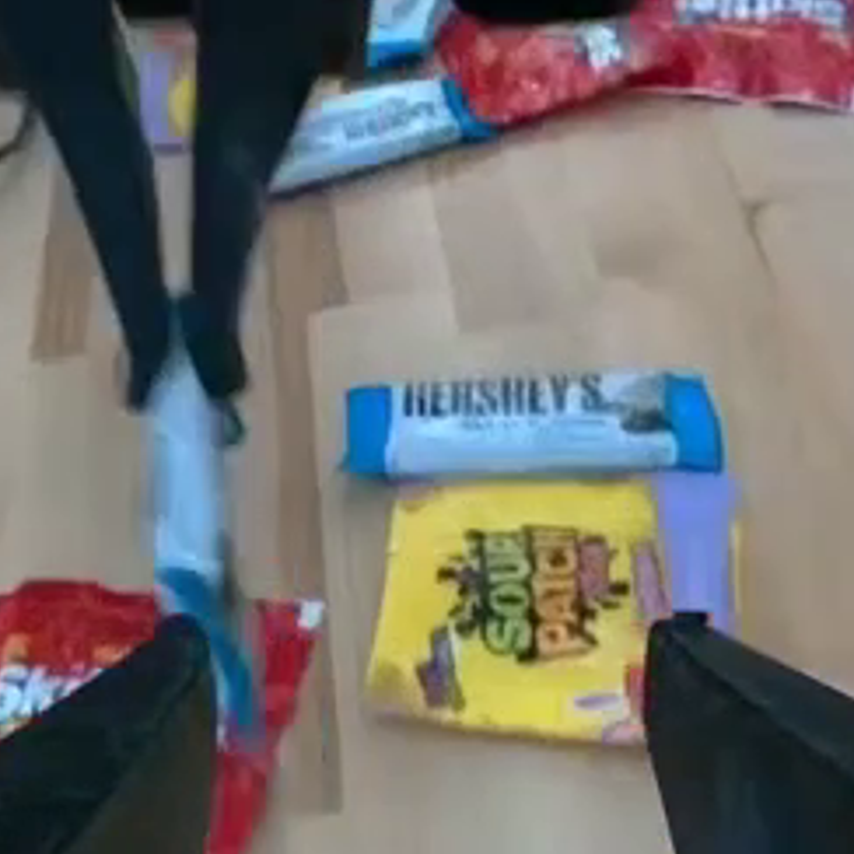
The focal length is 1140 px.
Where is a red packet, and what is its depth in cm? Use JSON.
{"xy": [778, 33], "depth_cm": 36.9}
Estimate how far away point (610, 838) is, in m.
0.228
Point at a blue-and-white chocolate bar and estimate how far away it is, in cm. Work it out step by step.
Pixel: (589, 421)
Opposite edges: (347, 428), (718, 420)
Span in pixels = sqrt((718 - 347)**2 + (428 - 420)**2) = 371 px
Real span ~ 9.3 cm
Depth = focal length * real span / span in pixels = 1140 * 9.3 / 371 = 28.6 cm
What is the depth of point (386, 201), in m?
0.365
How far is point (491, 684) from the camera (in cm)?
24.4
